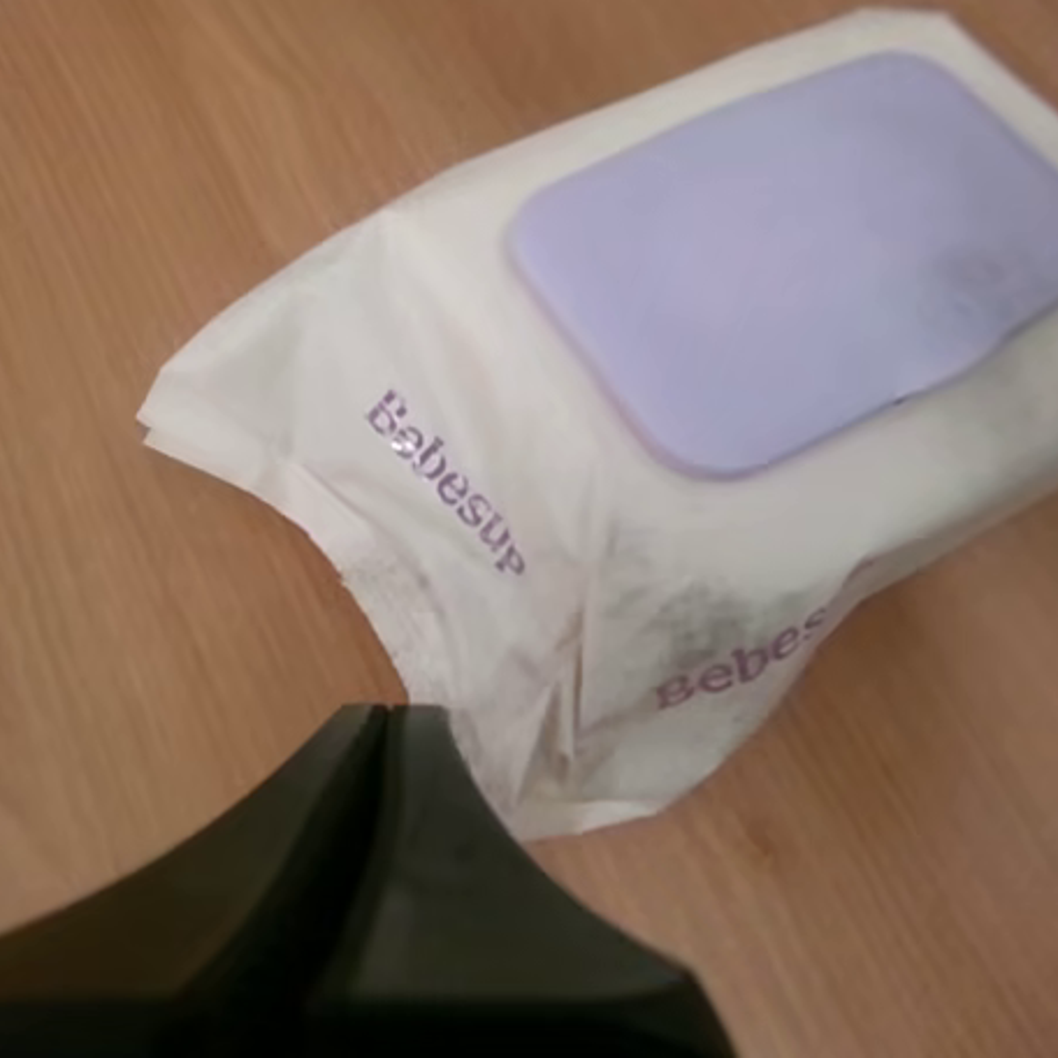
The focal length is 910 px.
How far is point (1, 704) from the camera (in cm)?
19.7
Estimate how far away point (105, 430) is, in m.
0.23
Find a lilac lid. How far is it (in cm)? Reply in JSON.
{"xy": [808, 256], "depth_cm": 16.5}
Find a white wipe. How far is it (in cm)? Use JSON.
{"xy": [606, 611], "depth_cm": 14.9}
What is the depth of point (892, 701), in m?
0.21
